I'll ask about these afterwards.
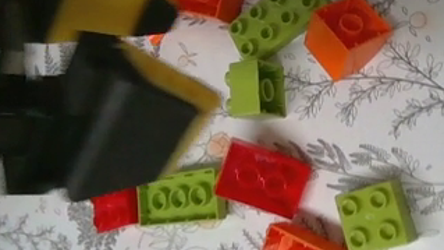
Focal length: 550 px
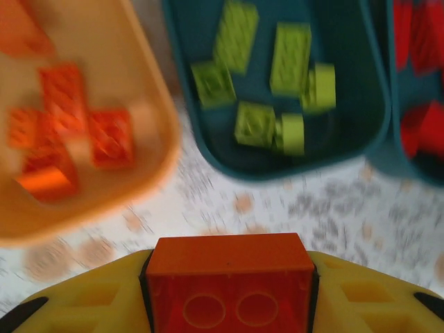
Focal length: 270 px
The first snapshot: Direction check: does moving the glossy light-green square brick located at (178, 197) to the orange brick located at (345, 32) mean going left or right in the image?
Right

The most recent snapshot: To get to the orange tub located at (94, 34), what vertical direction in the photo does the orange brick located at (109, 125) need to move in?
Up

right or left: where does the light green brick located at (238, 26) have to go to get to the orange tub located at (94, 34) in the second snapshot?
Left

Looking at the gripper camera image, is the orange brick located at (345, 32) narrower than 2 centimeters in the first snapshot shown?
No

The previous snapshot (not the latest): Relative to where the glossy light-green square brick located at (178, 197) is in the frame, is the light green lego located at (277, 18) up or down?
Up

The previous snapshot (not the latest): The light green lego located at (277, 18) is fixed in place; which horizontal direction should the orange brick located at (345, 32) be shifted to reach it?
Left

